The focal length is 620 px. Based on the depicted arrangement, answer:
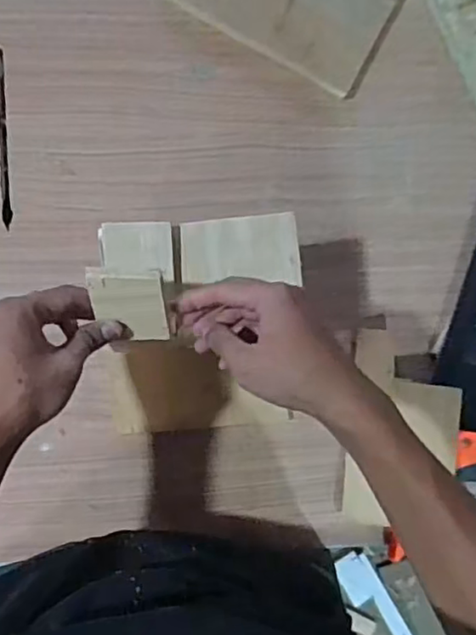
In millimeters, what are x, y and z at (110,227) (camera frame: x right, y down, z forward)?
(-101, -68, 499)

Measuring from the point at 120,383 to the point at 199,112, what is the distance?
0.929 ft

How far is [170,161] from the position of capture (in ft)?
2.16

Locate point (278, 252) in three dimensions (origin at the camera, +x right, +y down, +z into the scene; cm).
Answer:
(3.1, -5.0, 52.3)

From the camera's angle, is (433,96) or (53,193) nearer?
(53,193)

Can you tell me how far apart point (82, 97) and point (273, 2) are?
0.681ft

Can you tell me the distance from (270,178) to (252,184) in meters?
0.02

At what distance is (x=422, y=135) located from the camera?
692 millimetres

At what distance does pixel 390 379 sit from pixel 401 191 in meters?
0.19

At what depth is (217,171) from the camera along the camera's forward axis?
0.66m

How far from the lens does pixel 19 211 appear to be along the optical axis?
623mm

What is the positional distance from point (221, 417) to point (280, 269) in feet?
0.59

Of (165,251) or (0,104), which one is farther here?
(0,104)

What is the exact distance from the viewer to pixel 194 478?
619 millimetres

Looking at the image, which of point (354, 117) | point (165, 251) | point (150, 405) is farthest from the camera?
point (354, 117)

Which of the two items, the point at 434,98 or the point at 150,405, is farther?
the point at 434,98

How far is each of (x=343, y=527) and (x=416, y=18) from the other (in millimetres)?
520

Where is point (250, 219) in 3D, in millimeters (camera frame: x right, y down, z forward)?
(8, -75, 519)

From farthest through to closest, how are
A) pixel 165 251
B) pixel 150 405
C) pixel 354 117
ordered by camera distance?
pixel 354 117, pixel 150 405, pixel 165 251

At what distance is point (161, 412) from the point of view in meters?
0.62

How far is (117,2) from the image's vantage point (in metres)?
0.65

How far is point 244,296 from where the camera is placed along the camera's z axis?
1.419 ft

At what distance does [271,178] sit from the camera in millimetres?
666
